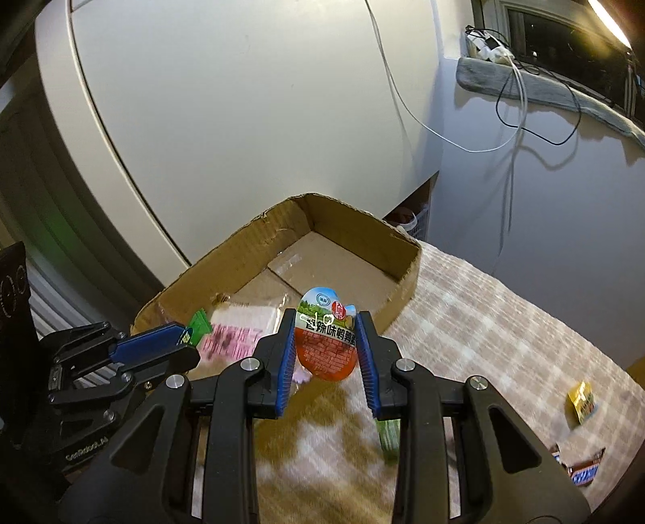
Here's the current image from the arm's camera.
Operator: Give me the direct distance from the surface at (129, 277) to the surface at (374, 396). Give it in inches.
Robot: approximately 17.0 inches
Operator: Give me the direct distance from the surface at (194, 220) to the surface at (397, 429). Give it in inches.
Robot: approximately 11.2 inches
Operator: Give me the direct distance from the surface at (144, 195) to the surface at (375, 404). Give it in inches.
Robot: approximately 10.2 inches
Operator: What's the depth of the surface at (144, 195) in this frame in inches?
Robot: approximately 7.8 inches
Operator: Which is closest to the camera between the surface at (129, 277) and the surface at (374, 396)?
Robot: the surface at (374, 396)
Operator: What's the range from the camera to the surface at (269, 450) in inches?
Robot: approximately 6.1 inches
Operator: Tell me how far into the scene the surface at (375, 404) sits, measured from the camera. Give it in inches.
Robot: approximately 2.6 inches
Operator: At what distance from the camera does the surface at (194, 220) appear in inches?
Robot: approximately 9.9 inches
